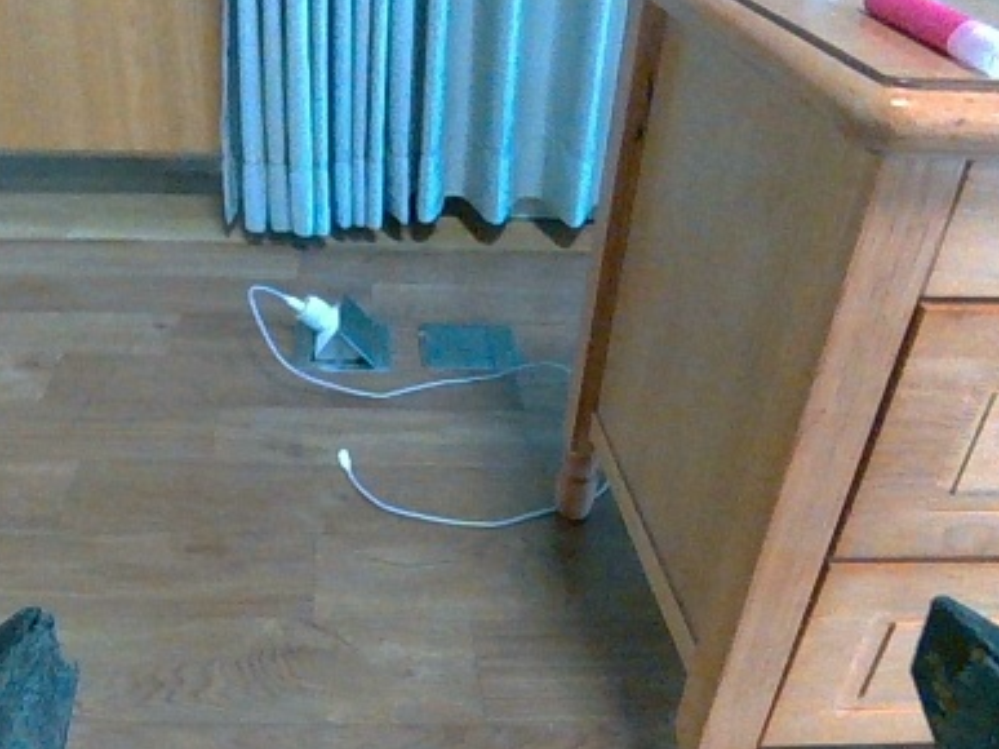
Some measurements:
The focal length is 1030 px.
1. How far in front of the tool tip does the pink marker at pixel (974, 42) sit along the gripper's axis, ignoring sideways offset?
It's 355mm.
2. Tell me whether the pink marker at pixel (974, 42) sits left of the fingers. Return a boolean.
false
